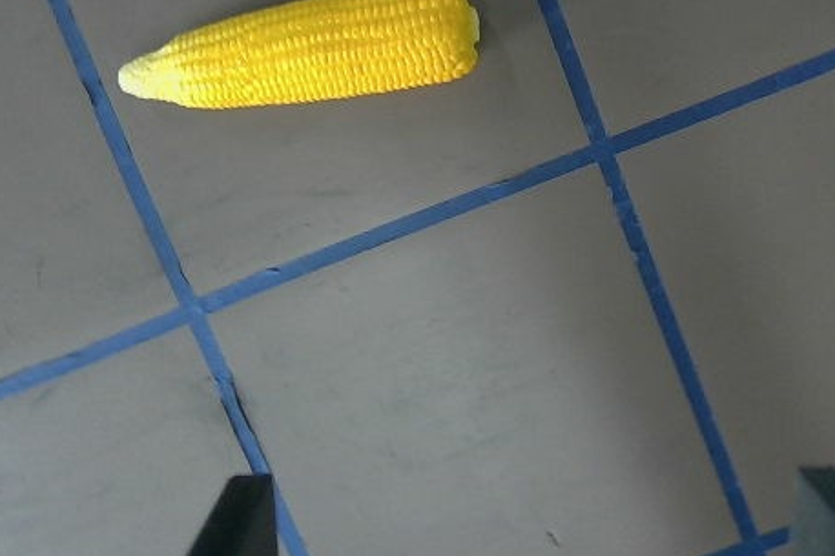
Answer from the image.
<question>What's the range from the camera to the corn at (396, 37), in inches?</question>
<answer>15.6 in</answer>
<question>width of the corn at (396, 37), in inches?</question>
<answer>1.9 in</answer>
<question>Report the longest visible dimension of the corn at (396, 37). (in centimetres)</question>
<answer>18.2 cm</answer>
